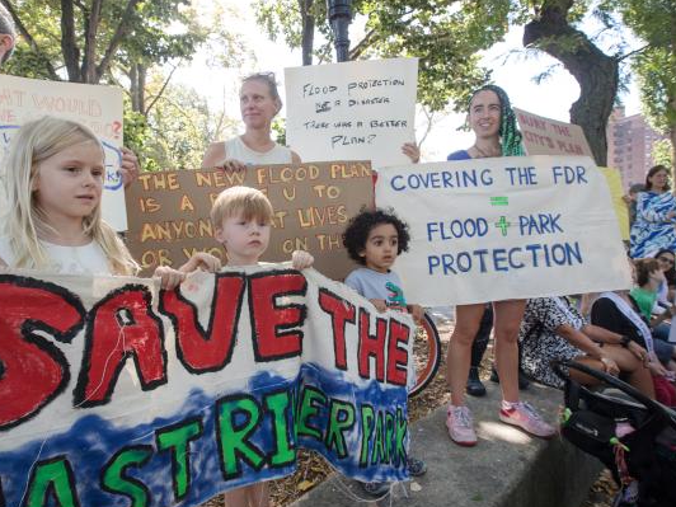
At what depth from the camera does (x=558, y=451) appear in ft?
9.09

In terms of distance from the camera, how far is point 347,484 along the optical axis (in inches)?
83.2

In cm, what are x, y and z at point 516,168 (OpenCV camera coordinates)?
(108, -52, 292)

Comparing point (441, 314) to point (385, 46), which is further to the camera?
point (385, 46)

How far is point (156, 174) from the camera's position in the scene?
235 centimetres

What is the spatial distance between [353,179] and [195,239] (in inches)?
38.6

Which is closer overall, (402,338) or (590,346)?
(402,338)

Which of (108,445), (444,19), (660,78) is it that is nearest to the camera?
(108,445)

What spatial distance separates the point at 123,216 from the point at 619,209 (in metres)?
3.43

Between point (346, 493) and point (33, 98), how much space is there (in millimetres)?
2362

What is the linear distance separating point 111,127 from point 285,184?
980 millimetres

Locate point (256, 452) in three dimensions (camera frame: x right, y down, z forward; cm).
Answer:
(-30, 71, 155)

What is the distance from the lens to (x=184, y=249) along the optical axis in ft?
7.72

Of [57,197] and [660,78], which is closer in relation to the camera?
[57,197]

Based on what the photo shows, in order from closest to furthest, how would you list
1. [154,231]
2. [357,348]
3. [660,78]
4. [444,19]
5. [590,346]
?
[357,348]
[154,231]
[590,346]
[660,78]
[444,19]

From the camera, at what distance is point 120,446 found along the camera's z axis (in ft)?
4.17

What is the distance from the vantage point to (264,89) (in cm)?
268

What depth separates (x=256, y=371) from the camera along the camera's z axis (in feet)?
5.32

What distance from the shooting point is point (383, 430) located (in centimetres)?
191

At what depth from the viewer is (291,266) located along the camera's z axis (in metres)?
1.77

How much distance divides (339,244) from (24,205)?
1.67m

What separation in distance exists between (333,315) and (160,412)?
0.77 m

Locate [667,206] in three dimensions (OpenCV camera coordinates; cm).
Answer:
(417, -59, 627)
